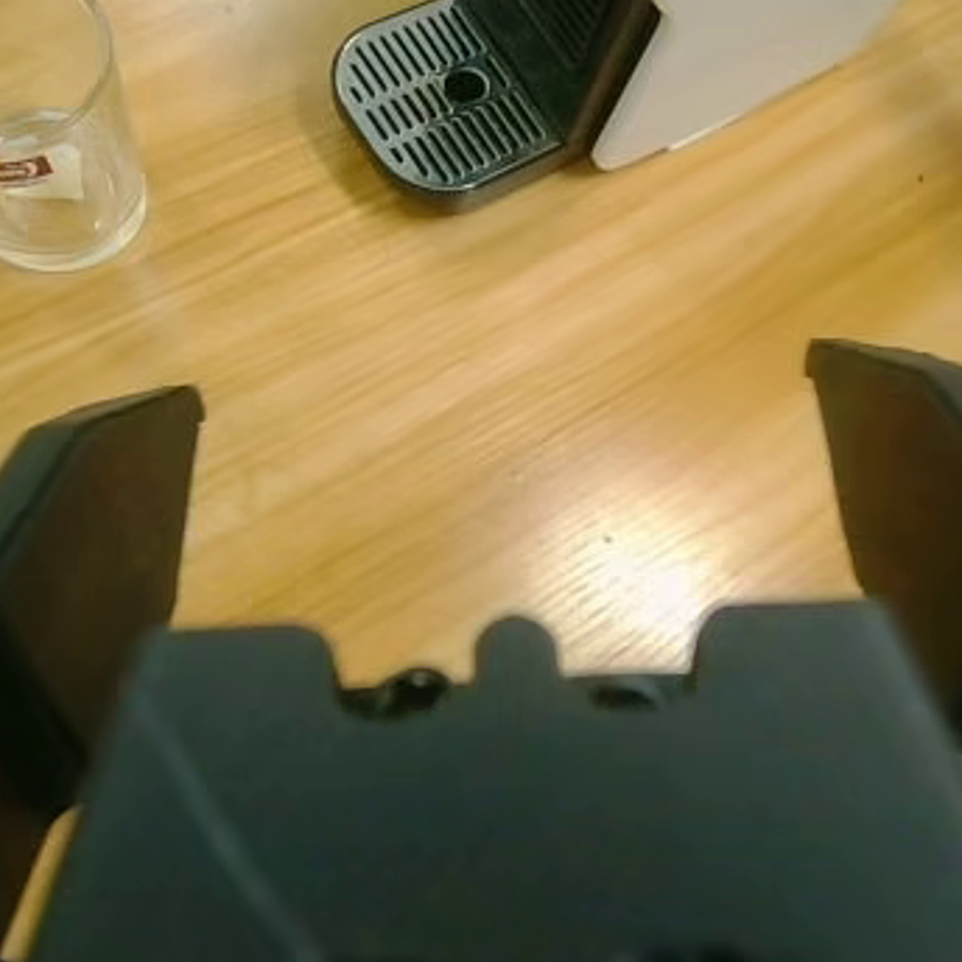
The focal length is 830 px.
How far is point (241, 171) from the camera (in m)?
0.34
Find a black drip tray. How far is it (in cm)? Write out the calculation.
Location: (429, 90)
Edges: (381, 19), (491, 185)
Size in the image = √((491 - 381)² + (185 - 19)²) = 199 px
Real size ≈ 8.5 cm
Depth = focal length × real size / size in the image = 830 × 8.5 / 199 = 35.5 cm
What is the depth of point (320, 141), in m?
0.35
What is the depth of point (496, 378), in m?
0.34
